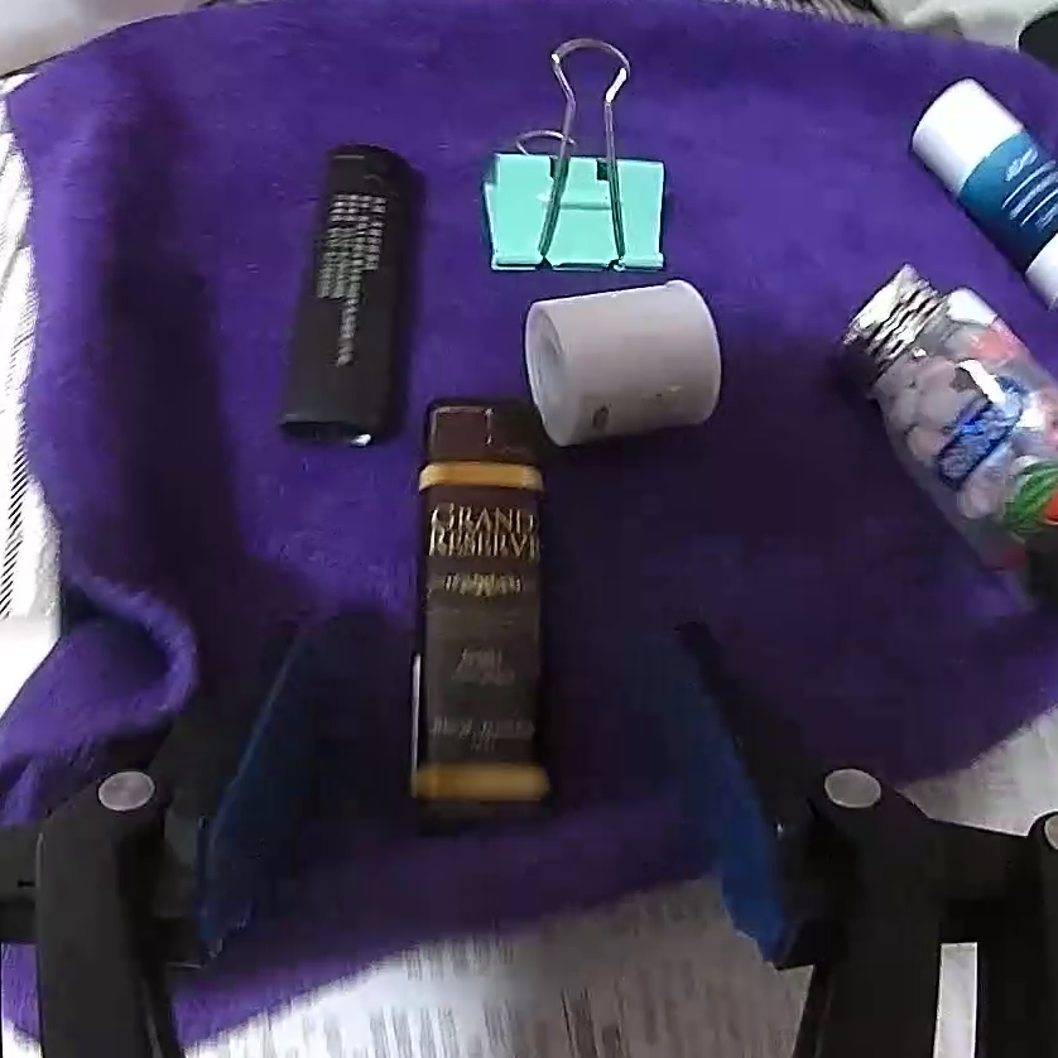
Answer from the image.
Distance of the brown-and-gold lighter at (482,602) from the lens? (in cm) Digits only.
13.0
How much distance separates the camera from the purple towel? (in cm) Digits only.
21.9
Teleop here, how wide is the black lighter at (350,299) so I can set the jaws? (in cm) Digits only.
2.1
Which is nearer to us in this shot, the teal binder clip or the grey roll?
grey roll
